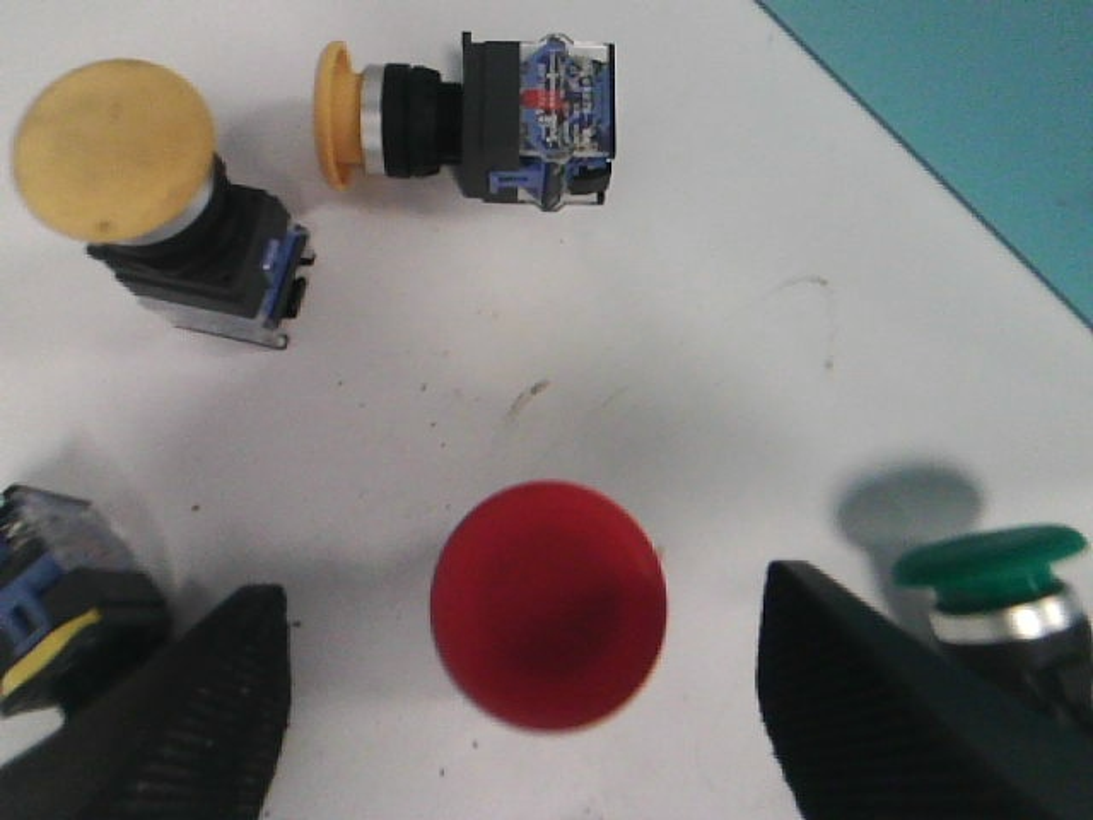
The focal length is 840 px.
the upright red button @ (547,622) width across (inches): 1.5
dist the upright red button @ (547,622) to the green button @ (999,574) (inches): 3.9
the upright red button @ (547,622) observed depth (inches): 5.3
